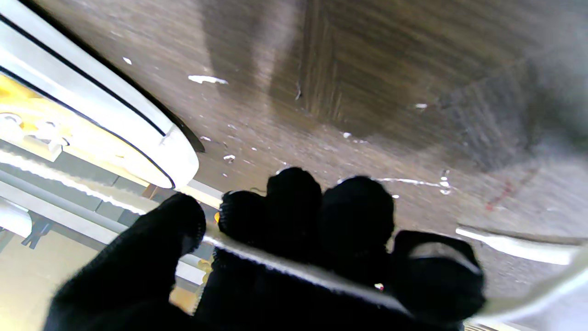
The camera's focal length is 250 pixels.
**Question:** Please determine how far apart the spot at pixel (203, 26) and the spot at pixel (171, 154) are. Report lengths in centimeters. Digits only.
**Answer:** 12.7

**Question:** what depth is the spot at pixel (203, 26) at
Report lengths in centimeters. Digits only.
**Answer:** 8.3

**Question:** what is distance of the spot at pixel (83, 103) to the camera
Report lengths in centimeters. Digits only.
**Answer:** 13.1

**Question:** Report the depth value at the spot at pixel (171, 154). Report lengths in centimeters. Digits only.
**Answer:** 19.0

**Question:** how far away is the spot at pixel (362, 193) from the camera in this shot
Report lengths in centimeters. Digits only.
**Answer:** 6.6

**Question:** What's the camera depth reading for the spot at pixel (313, 84) (centimeters)? Digits only.
**Answer:** 8.9

**Question:** Out of the spot at pixel (163, 154) and the spot at pixel (229, 16), which one is the farther away?
**Answer:** spot at pixel (163, 154)

